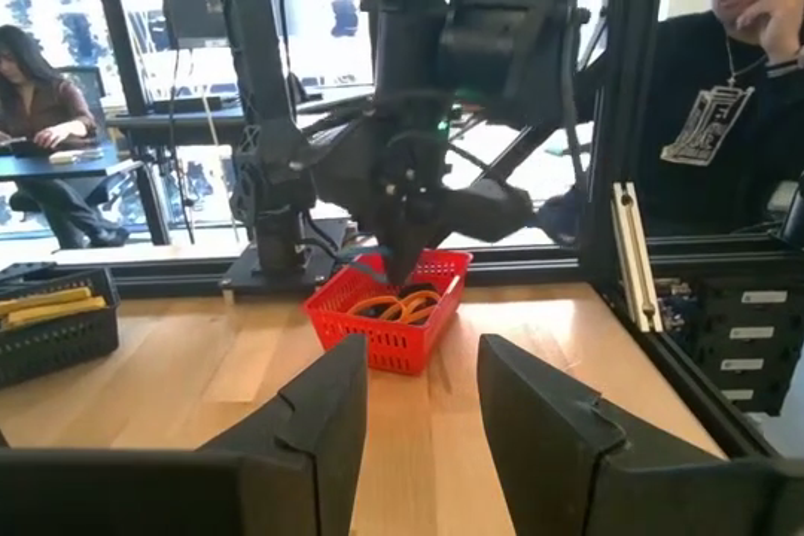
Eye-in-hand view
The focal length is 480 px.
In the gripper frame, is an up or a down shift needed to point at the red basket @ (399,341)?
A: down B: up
A: down
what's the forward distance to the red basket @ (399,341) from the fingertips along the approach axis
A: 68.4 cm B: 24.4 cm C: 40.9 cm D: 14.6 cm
B: 24.4 cm
